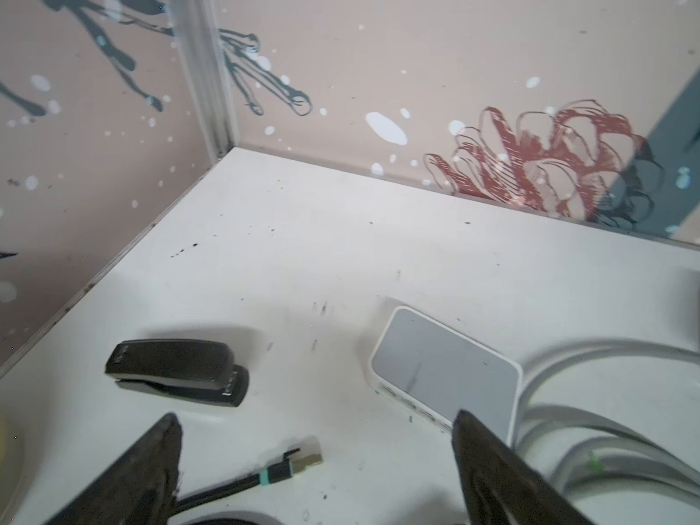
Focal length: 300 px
Prompt: Taking error as where the robot ended minus where it should be, in image x increasing rightward: if it should be at the small white switch at column 442, row 372 but ended at the black stapler at column 176, row 372, is the error negative or positive?
Response: negative

Prompt: In the camera image, is it false that the small white switch at column 442, row 372 isn't on the black stapler at column 176, row 372's right?
Response: yes

